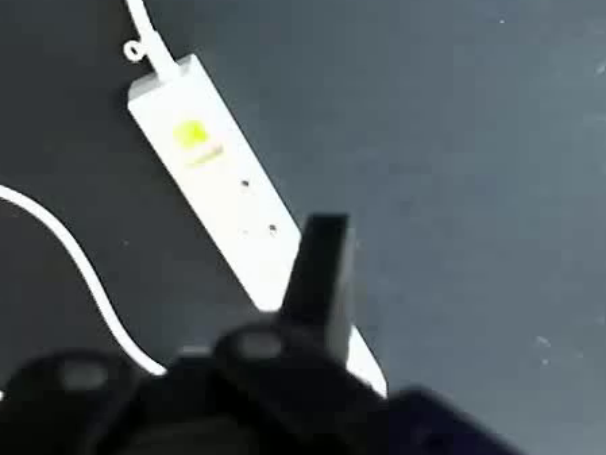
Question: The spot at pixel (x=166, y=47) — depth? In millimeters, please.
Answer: ~683 millimeters.

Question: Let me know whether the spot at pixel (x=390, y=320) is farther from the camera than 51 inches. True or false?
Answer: False.

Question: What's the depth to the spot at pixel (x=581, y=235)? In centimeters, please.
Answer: ~79.6 centimeters.

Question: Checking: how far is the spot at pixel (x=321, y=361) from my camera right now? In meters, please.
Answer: ~0.115 meters.

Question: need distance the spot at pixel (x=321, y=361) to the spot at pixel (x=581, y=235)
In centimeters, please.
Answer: ~71.8 centimeters.

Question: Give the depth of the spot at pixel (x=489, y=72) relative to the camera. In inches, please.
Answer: ~28.1 inches.

